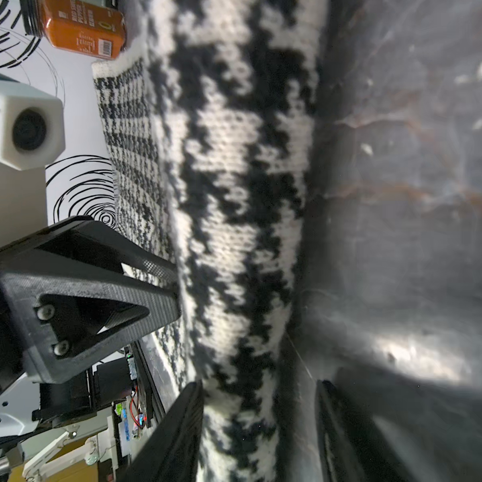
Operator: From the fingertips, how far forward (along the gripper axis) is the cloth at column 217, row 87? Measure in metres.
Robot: around 0.007 metres
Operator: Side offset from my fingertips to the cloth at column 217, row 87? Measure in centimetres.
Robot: 1.0 centimetres left
